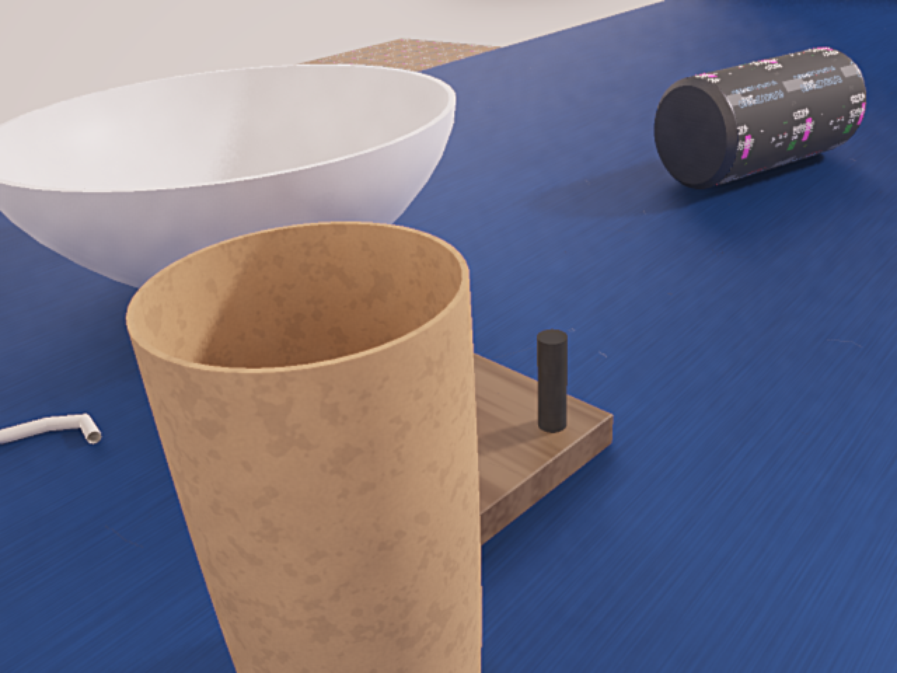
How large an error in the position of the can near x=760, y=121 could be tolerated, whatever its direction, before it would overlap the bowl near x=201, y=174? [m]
~0.148 m
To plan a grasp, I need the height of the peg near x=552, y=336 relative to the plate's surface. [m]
~0.034 m
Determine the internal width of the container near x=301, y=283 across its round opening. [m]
~0.060 m
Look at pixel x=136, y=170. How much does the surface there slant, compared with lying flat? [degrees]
~50°
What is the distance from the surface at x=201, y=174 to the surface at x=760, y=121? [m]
~0.327 m
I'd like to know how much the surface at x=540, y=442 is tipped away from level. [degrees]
~0°
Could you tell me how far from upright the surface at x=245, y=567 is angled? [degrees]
~1°
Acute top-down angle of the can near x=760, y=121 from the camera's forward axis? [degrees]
~61°
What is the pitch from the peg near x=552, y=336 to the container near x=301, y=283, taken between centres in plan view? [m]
~0.104 m
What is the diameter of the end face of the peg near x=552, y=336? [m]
~0.010 m
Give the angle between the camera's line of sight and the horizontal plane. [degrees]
~29°
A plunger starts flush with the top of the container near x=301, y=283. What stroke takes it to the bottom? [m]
~0.108 m
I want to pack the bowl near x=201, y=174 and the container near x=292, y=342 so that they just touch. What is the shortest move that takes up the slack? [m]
~0.130 m
